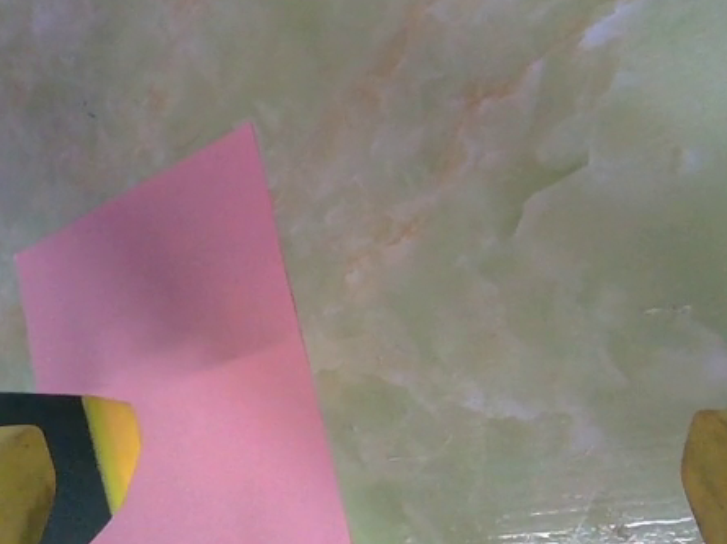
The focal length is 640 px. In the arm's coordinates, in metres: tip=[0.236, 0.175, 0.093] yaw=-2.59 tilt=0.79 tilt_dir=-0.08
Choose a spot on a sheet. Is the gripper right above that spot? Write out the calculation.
Sheet: pixel (187, 365)
Going straight down, the gripper lands at: (577, 344)
Gap right in the picture ≈ -0.155 m
Gap up in the picture ≈ -0.027 m
Picture right, in the arm's axes = (cos(yaw), sin(yaw)) = (cos(-2.59), sin(-2.59)) = (-0.852, -0.524)
Picture up, in the arm's axes = (-sin(yaw), cos(yaw)) = (0.524, -0.852)
Move = gap right × picture right + gap up × picture up = -0.155 × (-0.852, -0.524) + (-0.027) × (0.524, -0.852) = (0.118, 0.104) m
New position = tip + move = (0.236, 0.175) + (0.118, 0.104) = (0.354, 0.279) m
Distance to move = √(0.118² + 0.104²) = 0.157 m
Lined up (within 0.02 m)? 0.157 ≥ 0.02, so no
